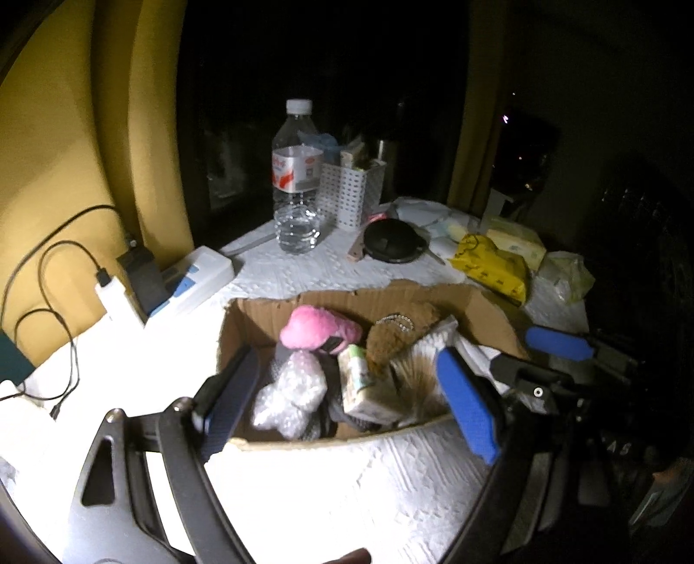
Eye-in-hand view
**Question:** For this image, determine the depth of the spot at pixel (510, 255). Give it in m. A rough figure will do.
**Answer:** Around 0.37 metres.

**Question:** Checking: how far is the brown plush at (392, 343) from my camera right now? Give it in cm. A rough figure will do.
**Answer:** It's roughly 22 centimetres from the lens.

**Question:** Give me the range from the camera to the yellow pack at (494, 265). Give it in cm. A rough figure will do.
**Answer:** I'd estimate 35 centimetres.

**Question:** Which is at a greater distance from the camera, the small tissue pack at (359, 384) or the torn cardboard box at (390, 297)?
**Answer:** The torn cardboard box is the farther one.

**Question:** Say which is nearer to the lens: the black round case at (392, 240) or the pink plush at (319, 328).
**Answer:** Should be the pink plush.

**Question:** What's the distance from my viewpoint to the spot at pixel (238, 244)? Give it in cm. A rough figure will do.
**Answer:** 40 centimetres.

